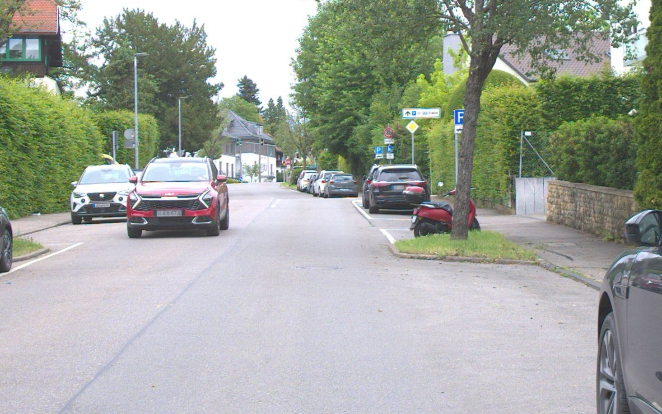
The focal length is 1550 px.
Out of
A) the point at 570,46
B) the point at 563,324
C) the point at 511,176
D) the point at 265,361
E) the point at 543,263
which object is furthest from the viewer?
the point at 511,176

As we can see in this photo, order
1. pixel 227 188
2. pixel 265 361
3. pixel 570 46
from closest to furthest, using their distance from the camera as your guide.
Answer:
pixel 265 361 < pixel 570 46 < pixel 227 188

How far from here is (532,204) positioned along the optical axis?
137 ft

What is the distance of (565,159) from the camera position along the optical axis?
3571 cm

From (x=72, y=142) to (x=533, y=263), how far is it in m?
28.4

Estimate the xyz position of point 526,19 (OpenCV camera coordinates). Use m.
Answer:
(3.28, -3.13, 25.99)

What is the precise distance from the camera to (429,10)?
26580 mm

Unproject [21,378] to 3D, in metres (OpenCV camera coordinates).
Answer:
(-2.25, 1.24, 11.27)

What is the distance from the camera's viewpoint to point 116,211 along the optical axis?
131ft

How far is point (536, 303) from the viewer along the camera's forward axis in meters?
17.7

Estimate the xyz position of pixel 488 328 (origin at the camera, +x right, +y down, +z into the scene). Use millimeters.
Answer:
(1509, 1156, 14876)

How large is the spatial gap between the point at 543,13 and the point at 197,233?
1028 centimetres

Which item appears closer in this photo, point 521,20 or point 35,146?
point 521,20

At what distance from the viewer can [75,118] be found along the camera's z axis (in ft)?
171

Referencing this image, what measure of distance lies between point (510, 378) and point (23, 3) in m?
16.9

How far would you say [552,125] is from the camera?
42249 mm

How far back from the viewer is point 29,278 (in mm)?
22013

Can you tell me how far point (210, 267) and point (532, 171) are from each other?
2051cm

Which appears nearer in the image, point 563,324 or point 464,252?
point 563,324

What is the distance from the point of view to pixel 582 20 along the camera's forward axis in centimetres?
2727

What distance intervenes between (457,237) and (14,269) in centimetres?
951

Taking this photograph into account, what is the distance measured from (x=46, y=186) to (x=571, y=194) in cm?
1759

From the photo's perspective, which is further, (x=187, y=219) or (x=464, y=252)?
(x=187, y=219)
